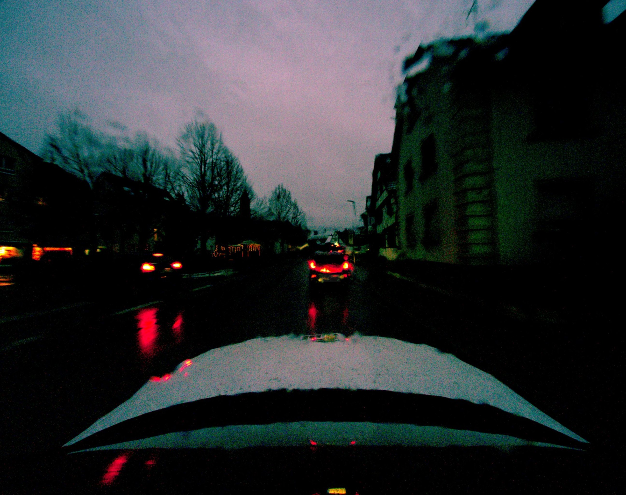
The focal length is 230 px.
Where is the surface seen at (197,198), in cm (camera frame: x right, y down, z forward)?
(-912, -357, 1783)

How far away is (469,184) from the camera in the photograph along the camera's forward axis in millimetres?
6482

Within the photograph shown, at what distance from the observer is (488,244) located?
6.41 meters

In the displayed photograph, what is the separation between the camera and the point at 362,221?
4647cm

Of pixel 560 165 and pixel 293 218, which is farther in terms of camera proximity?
pixel 293 218

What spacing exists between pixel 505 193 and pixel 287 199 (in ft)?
113

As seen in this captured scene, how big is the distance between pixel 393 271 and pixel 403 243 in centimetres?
188

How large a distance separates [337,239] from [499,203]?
154 ft

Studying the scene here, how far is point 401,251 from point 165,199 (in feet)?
53.3

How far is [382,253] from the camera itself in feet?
67.2

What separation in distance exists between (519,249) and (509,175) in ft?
6.62

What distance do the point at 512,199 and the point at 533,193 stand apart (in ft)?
1.72

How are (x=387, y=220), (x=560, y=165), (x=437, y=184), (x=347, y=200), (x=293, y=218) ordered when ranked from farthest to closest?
(x=293, y=218)
(x=347, y=200)
(x=387, y=220)
(x=437, y=184)
(x=560, y=165)

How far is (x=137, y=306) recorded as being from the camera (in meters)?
6.56

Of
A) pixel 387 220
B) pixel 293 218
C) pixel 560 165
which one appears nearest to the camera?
pixel 560 165

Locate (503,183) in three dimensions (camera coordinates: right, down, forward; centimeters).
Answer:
(508, -169, 641)

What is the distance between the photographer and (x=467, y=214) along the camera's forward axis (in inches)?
255

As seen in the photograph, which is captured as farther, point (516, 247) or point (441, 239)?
point (441, 239)

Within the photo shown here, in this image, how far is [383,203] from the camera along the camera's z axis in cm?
1887

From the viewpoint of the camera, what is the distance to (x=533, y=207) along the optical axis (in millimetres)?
6326

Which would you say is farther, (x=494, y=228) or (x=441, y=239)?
(x=441, y=239)

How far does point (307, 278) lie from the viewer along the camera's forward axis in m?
8.58

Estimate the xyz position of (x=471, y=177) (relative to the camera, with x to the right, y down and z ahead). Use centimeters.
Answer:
(425, -186, 647)
